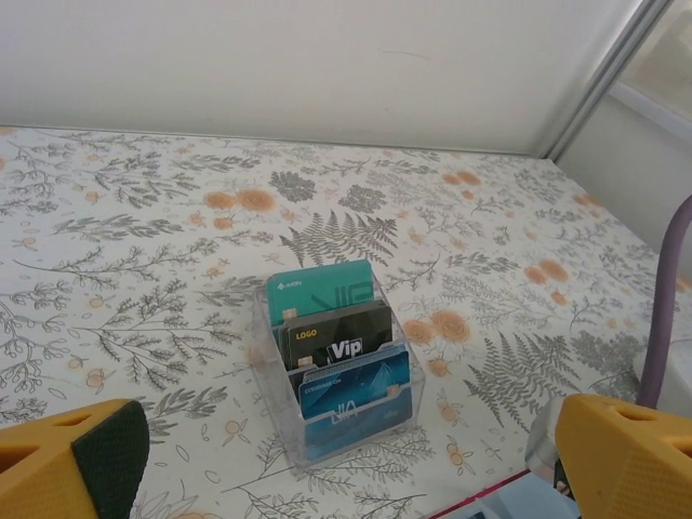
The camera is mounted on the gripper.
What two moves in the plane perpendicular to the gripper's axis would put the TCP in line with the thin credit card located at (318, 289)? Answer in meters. It's 0.022 m to the left and 0.087 m down.
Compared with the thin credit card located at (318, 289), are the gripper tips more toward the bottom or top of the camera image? The gripper tips are nearer the bottom of the camera image than the thin credit card located at (318, 289).
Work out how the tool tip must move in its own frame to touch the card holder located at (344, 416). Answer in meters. In the gripper's frame, the offset from the fingertips to the card holder located at (344, 416) is 0.002 m to the left, 0.144 m down and 0.142 m forward.
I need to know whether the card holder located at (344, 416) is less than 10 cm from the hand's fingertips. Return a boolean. false
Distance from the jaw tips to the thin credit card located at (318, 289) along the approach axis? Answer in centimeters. 21.3 cm forward.
